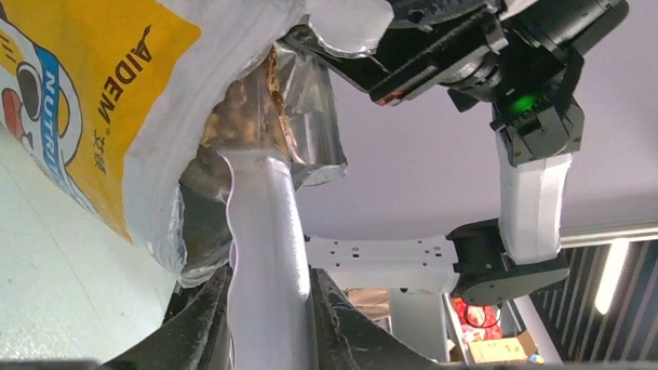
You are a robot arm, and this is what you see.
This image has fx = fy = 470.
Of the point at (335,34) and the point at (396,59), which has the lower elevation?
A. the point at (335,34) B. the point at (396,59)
A.
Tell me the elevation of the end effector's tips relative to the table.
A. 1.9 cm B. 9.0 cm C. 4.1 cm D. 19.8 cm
D.
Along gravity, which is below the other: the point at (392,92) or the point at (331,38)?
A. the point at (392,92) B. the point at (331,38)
B.
